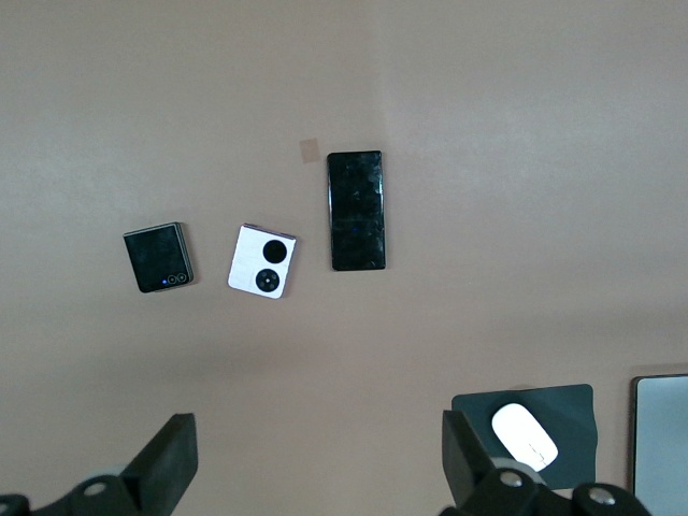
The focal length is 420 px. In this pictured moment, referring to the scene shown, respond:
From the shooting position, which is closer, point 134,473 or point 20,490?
point 134,473

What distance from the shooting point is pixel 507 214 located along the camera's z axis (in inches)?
22.22

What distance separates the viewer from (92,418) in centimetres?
58.8

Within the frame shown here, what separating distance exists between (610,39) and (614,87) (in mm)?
61

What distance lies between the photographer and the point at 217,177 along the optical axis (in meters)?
0.552

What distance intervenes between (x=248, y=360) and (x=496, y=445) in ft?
1.235

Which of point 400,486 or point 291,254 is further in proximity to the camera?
point 400,486

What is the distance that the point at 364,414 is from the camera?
1.950 feet

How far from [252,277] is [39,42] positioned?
400 mm

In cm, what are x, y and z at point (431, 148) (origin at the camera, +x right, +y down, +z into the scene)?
(11.2, -15.1, 55.2)

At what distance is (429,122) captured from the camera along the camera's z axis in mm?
548

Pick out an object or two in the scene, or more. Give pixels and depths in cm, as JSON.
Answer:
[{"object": "laptop", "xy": [660, 441], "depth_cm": 60.0}]

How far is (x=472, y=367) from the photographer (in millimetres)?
589

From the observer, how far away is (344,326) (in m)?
0.579

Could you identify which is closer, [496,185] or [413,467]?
[496,185]

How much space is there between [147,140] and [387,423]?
508 mm

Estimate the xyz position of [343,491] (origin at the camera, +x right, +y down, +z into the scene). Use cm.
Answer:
(-0.6, 33.7, 60.8)

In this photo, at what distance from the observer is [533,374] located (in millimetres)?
592
